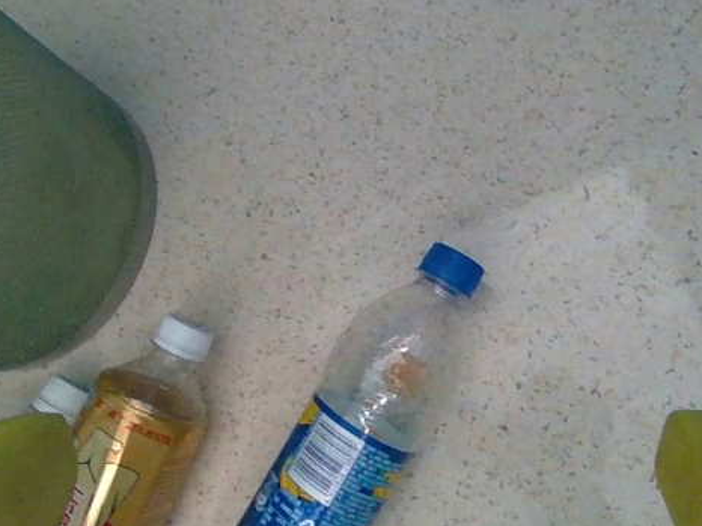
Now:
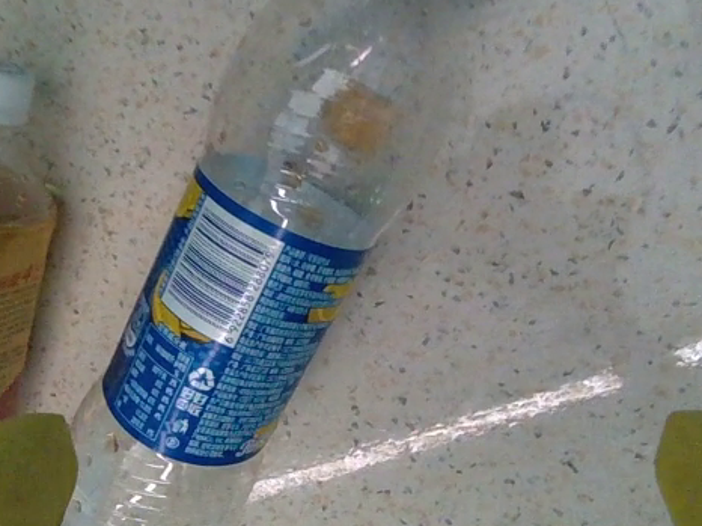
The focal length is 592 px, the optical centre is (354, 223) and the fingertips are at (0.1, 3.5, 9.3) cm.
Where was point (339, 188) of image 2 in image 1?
[394, 415]
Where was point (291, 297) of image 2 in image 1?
[365, 477]
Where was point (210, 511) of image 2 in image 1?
out of view
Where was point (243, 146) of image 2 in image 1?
[343, 385]
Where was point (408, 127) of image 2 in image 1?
[436, 381]
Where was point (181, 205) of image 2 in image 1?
[304, 417]
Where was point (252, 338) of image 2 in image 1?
[340, 501]
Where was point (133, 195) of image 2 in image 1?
[256, 411]
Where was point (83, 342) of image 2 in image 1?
[202, 517]
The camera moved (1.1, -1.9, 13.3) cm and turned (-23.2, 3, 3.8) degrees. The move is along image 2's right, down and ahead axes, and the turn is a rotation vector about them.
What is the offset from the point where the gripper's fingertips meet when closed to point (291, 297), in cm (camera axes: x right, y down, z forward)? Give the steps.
In image 1: (365, 477)
Lens distortion: small
Corrected for the turn = (365, 477) rotated by (23.2, -3, -3.8) degrees = (342, 223)
Disparity in y = 223 - 297 = -74 px
Pixels from centre = 223 - 223 = 0 px
Depth = (focal length · move down - pixels from centre · move ahead) / disparity = (592 · (-1.9) - 0 · 13.3) / (-74) = (-1124.8 - 0) / (-74) = -1124.8 / (-74) = 15.2 cm
Right of the camera = (x - centre x) · depth / focal length = (291 - 354) · 15.2 / 592 = -1.6 cm
Down from the camera = (y - centre y) · depth / focal length = (297 - 223) · 15.2 / 592 = 1.9 cm
From the fingertips = (right, down, depth) - fingertips = (-1.6, 1.9, 15.2) - (0.1, 3.5, 9.3) = (-1.7, -1.6, 5.9) cm
Between the fingers? no
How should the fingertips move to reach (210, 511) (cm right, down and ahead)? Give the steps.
In image 1: out of view, so can't triangulate
Depth by eye ≈ 17.8 cm
Right of the camera ≈ -4.4 cm
Down from the camera ≈ 8.8 cm
From the fingertips = (right, down, depth) - fingertips = (-4.4, 8.8, 17.8) - (0.1, 3.5, 9.3) = (-4.5, 5.3, 8.5) cm
Between the fingers? no
